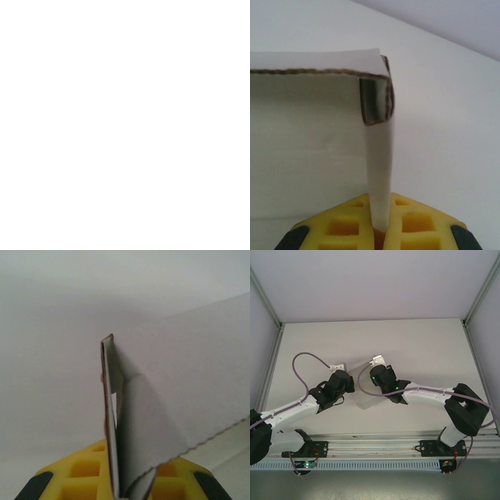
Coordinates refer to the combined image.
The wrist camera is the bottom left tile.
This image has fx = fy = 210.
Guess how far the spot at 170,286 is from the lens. 30.4 cm
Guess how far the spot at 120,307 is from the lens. 25.6 cm
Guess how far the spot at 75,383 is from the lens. 20.3 cm
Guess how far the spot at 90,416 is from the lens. 19.8 cm
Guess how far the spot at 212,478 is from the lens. 6.1 cm
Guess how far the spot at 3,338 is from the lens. 19.1 cm
